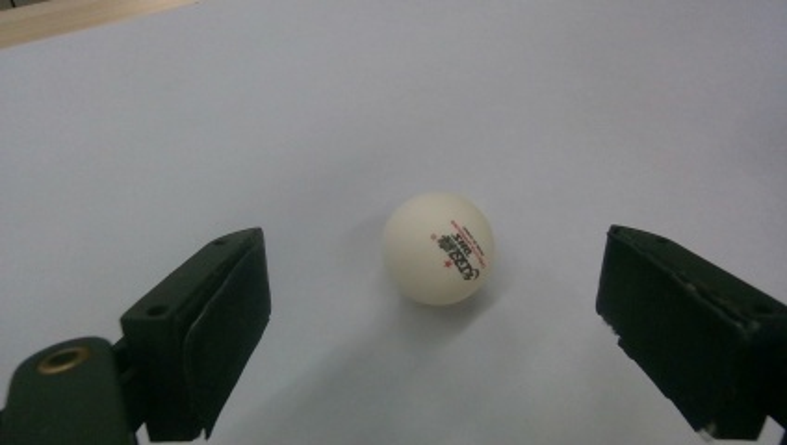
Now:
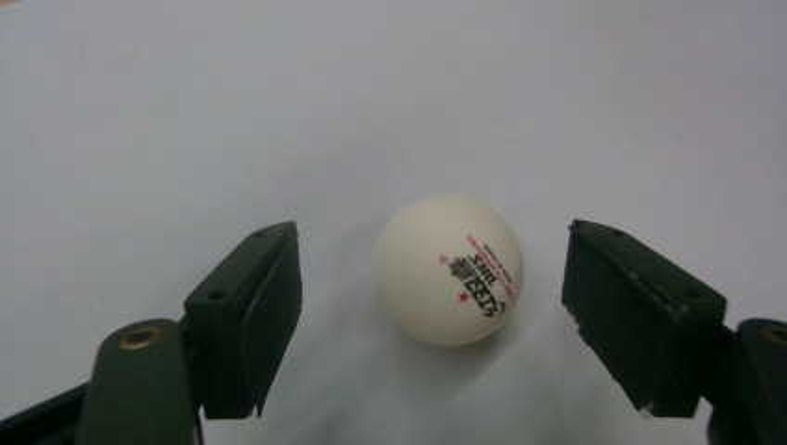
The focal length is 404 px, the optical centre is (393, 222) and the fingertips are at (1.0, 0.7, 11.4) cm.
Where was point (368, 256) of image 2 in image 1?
[371, 249]
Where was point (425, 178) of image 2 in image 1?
[421, 182]
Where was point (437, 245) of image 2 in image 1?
[429, 227]
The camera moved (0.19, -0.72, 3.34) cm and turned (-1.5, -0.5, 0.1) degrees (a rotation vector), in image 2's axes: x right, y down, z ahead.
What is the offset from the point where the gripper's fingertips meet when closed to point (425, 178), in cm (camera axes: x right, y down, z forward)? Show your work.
In image 1: (421, 182)
Lens distortion: small
Without the rotation = (421, 182) rotated by (1.5, 0.5, -0.1) degrees = (425, 171)
Disparity in y = 171 - 178 = -7 px, too small to triangulate
Depth by eye ≈ 15.4 cm
Right of the camera = (x - centre x) * depth / focal length = (425 - 393) * 15.4 / 404 = 1.2 cm
Down from the camera = (y - centre y) * depth / focal length = (178 - 222) * 15.4 / 404 = -1.7 cm
Offset = (right, down, depth) - fingertips = (1.2, -1.7, 15.4) - (1.0, 0.7, 11.4) = (0.2, -2.4, 4.0) cm
If I closed now, would that point be between the fingertips? no
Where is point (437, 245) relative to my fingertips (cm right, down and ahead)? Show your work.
In image 1: (429, 227)
Lens distortion: small
Without the rotation = (429, 227) rotated by (1.5, 0.5, -0.1) degrees = (433, 216)
Disparity in y = 216 - 245 = -29 px
Pixels from centre = 216 - 222 = -6 px
Depth = (focal length * move down - pixels from centre * move ahead) / disparity = (404 * (-0.72) - (-6) * 3.34) / (-29) = (-290.88 - (-20.04)) / (-29) = -270.84 / (-29) = 9.3 cm
Right of the camera = (x - centre x) * depth / focal length = (437 - 393) * 9.3 / 404 = 1.0 cm
Down from the camera = (y - centre y) * depth / focal length = (245 - 222) * 9.3 / 404 = 0.5 cm
Offset = (right, down, depth) - fingertips = (1.0, 0.5, 9.3) - (1.0, 0.7, 11.4) = (0.0, -0.2, -2.1) cm
If I closed now, would that point be between the fingertips? yes
